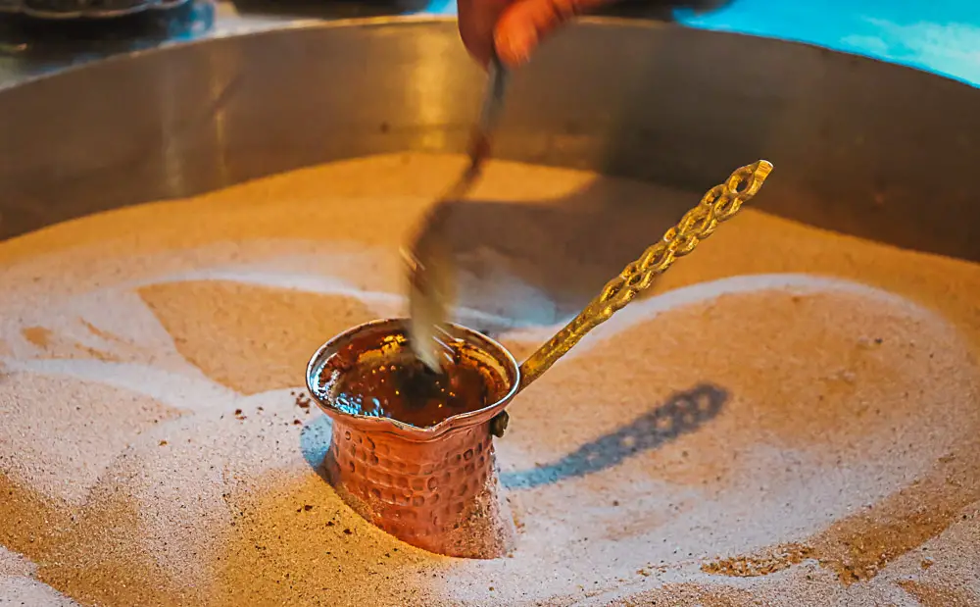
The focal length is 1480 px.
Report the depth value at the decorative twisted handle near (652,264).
49.4 centimeters

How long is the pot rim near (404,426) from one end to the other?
6.9 centimeters

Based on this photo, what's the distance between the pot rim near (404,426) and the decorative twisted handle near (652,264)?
9.9 centimeters

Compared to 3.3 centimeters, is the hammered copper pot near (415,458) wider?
yes

